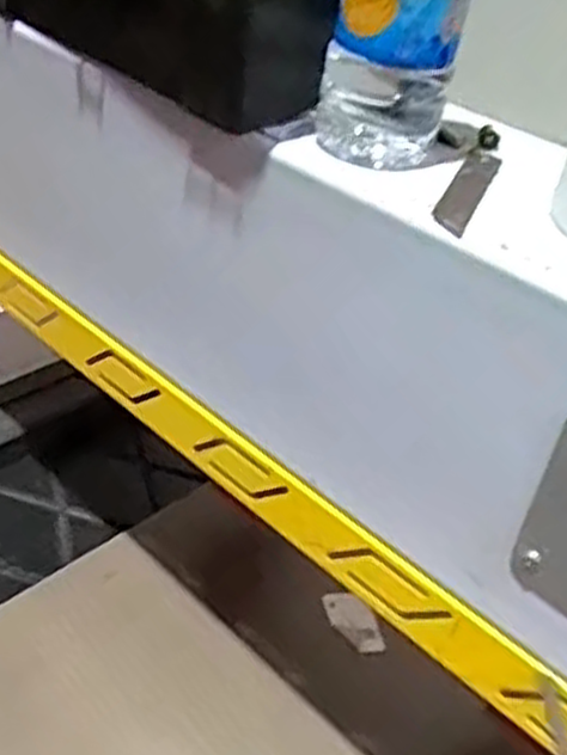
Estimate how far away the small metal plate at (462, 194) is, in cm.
46.4
